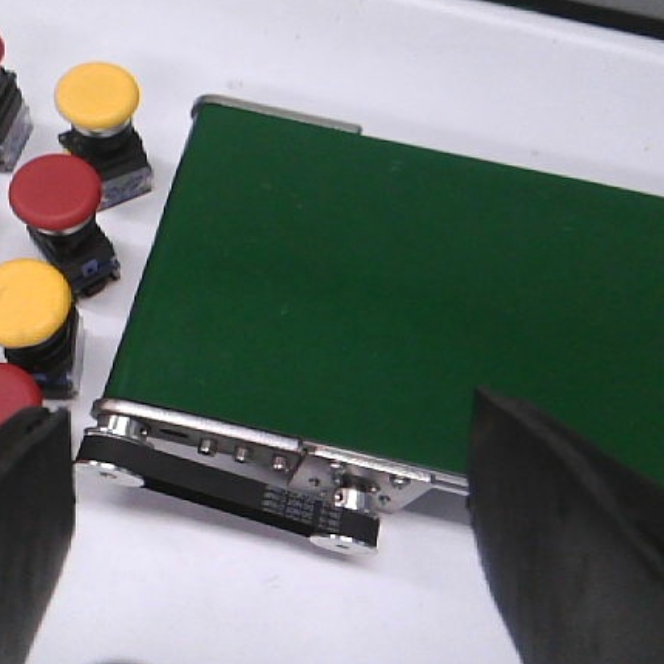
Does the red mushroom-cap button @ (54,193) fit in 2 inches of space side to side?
Yes.
